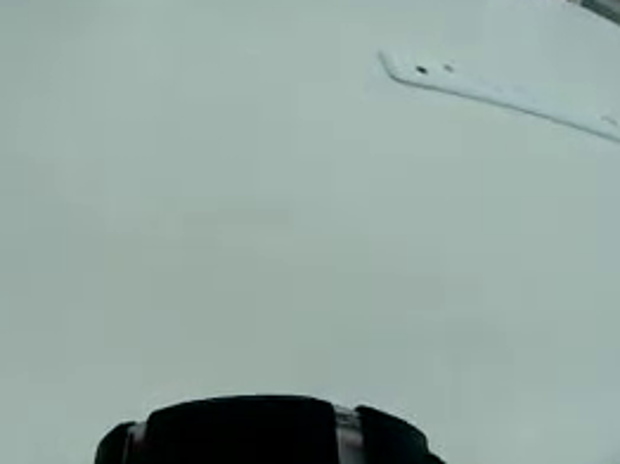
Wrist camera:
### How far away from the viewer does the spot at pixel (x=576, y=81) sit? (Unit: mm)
512 mm.

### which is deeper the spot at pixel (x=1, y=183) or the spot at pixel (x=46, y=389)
The spot at pixel (x=1, y=183).

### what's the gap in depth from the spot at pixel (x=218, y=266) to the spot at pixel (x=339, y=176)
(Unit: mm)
61 mm.

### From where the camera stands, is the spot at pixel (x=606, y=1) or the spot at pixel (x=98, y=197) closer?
The spot at pixel (x=98, y=197).

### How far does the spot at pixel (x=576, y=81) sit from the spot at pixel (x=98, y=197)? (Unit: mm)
530 mm.

